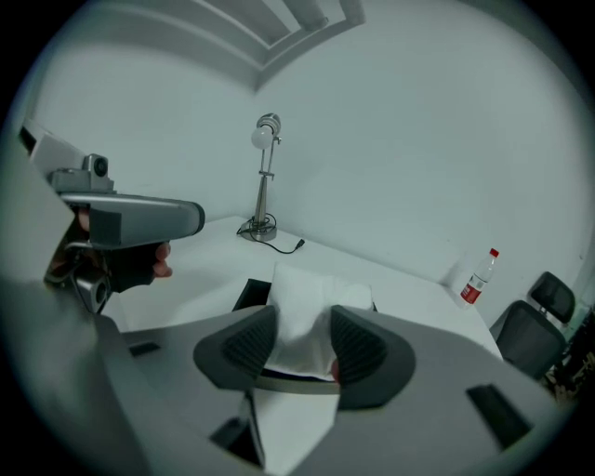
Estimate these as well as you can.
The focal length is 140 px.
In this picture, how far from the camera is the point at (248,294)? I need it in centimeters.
18.6
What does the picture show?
A fisheye view from a gripper holding something white and soft over a white table, with a lamp, a bottle and another hand-held gripper in view.
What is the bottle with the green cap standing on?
The cap is red; it's on the white table.
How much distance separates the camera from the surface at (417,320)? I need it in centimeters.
26.4
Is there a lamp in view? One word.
Yes
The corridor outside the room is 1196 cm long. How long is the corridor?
1196 cm
